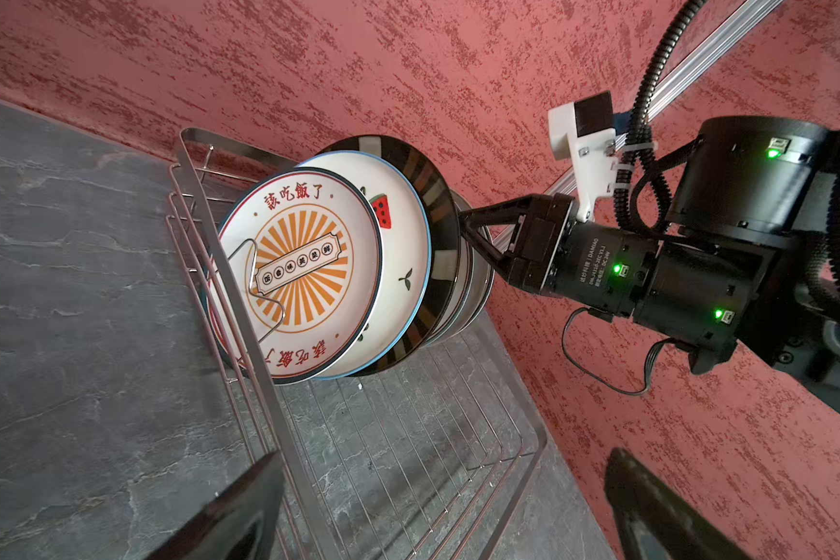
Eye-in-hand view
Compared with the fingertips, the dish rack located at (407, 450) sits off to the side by 4.1 cm left.
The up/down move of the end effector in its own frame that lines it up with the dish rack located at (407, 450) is 25.7 cm down.
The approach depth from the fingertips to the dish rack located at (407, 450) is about 20.6 cm.
